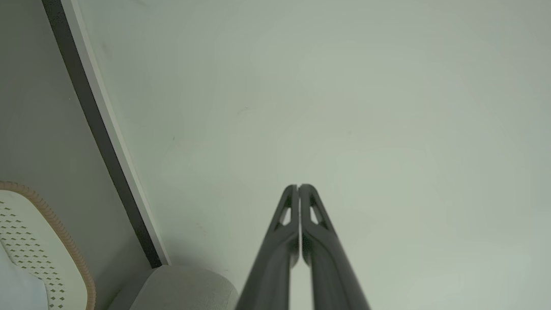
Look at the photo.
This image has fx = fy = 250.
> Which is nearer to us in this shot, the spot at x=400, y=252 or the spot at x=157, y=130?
The spot at x=157, y=130
